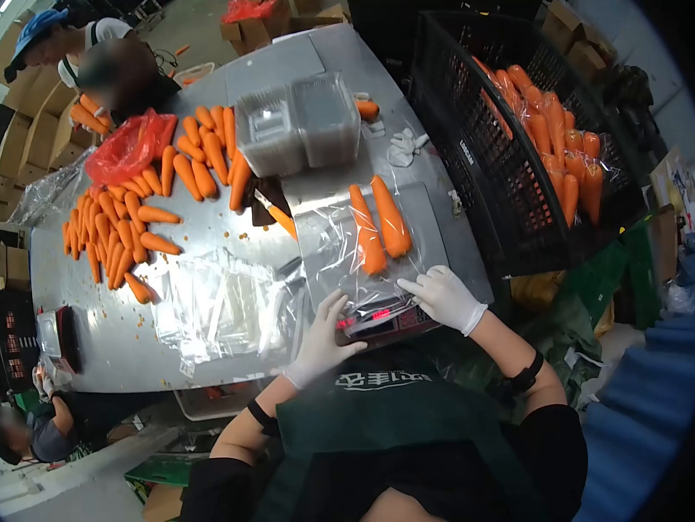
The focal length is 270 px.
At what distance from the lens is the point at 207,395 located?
134.4cm

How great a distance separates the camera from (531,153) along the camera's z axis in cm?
33.5

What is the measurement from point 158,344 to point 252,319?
377 millimetres

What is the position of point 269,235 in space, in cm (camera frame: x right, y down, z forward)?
(-20.2, -6.5, 67.5)

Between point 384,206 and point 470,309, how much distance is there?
0.255 m

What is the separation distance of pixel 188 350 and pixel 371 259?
585 mm

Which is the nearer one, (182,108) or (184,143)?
(184,143)

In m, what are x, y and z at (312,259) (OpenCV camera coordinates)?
(-0.074, -0.003, 0.553)

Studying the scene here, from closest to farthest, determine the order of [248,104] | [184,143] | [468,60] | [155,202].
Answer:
[468,60]
[248,104]
[184,143]
[155,202]

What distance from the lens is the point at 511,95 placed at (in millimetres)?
502

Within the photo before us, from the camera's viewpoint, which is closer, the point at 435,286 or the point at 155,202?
the point at 435,286

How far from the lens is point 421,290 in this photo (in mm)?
452

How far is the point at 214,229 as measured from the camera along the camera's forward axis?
0.687 meters

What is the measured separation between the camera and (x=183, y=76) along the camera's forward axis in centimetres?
147.6

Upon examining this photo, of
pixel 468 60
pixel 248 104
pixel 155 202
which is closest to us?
pixel 468 60

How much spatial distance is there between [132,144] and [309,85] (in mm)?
839

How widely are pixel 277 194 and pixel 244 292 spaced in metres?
0.269

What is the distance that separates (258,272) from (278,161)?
28.2 centimetres

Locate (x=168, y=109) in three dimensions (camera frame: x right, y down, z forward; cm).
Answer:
(-71.6, -63.3, 78.4)

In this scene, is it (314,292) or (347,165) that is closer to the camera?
(314,292)

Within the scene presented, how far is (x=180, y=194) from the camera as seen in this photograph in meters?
0.717

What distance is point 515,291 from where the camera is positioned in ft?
4.553

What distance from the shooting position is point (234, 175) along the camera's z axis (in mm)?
654
